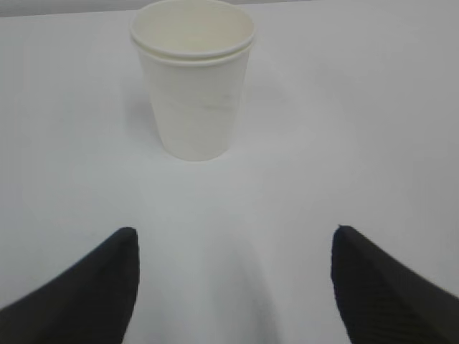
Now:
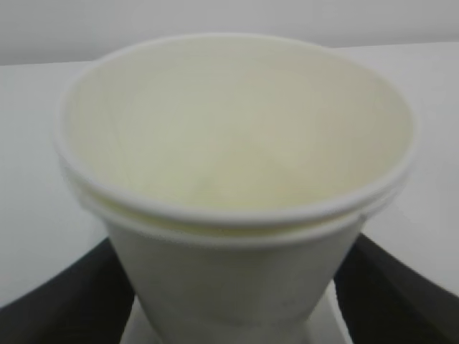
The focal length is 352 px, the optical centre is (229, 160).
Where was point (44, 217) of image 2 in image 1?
[106, 97]
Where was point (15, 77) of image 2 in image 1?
[60, 23]
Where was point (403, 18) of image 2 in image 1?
out of view
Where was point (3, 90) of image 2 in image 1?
[55, 32]
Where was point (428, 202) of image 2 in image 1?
[317, 90]
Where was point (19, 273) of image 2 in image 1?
[101, 119]
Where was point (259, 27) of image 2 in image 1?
out of view
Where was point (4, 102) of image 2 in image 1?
[59, 39]
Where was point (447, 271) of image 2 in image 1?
[316, 117]
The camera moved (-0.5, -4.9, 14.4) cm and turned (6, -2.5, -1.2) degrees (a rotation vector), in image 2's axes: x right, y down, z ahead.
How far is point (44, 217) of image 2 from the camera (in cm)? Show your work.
In image 1: (106, 97)
Lens distortion: small
Corrected for the turn = (106, 97) rotated by (-6, 2.5, 1.2) degrees = (125, 133)
Parallax in y = 133 - 217 = -84 px
Pixels from centre = 133 - 160 = -27 px
Depth = (focal length × move down - pixels from centre × move ahead) / parallax = (352 × (-4.9) - (-27) × 14.4) / (-84) = (-1724.8 - (-388.8)) / (-84) = -1336 / (-84) = 15.9 cm
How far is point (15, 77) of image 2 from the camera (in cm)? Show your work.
In image 1: (60, 23)
Lens distortion: small
Corrected for the turn = (60, 23) rotated by (-6, 2.5, 1.2) degrees = (86, 63)
Parallax in x = 86 - 15 = 71 px
Pixels from centre = 86 - 229 = -143 px
Depth = (focal length × move right - pixels from centre × move ahead) / parallax = (352 × (-0.5) - (-143) × 14.4) / 71 = (-176 - (-2059.2)) / 71 = 1883.2 / 71 = 26.5 cm
